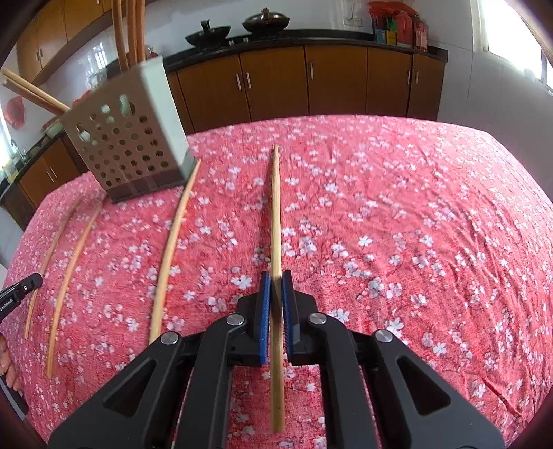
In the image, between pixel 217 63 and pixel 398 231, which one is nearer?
pixel 398 231

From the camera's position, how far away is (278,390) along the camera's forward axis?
0.09 meters

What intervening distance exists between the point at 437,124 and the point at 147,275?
50.7cm

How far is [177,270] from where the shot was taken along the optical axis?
0.487ft

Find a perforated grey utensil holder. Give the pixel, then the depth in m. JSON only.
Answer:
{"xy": [132, 138], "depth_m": 0.168}

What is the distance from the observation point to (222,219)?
179mm

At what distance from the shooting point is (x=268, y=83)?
1065 millimetres

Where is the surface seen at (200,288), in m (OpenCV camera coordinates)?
(-0.052, 0.045, 0.137)

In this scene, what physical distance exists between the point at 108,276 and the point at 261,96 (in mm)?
1282

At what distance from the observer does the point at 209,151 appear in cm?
26.6

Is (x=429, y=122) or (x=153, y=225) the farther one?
(x=429, y=122)

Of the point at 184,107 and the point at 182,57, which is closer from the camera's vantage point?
the point at 184,107

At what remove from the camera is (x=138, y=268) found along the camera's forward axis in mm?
152

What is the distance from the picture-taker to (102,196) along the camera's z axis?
0.24 m

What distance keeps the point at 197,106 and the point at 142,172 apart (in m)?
1.17

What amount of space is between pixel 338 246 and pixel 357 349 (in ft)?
0.30

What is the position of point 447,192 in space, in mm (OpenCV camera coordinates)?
(184, -34, 173)

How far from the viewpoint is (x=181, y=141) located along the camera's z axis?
210 millimetres
